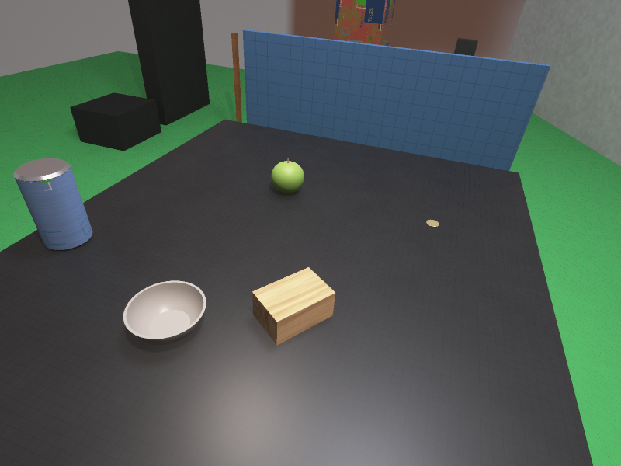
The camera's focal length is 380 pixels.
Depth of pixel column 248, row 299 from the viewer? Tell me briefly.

Estimated at 19.8in.

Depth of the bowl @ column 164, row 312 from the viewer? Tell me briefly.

Estimated at 18.5in.

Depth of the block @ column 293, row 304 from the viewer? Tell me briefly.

Estimated at 17.4in.

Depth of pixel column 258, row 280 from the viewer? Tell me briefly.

Estimated at 21.0in.

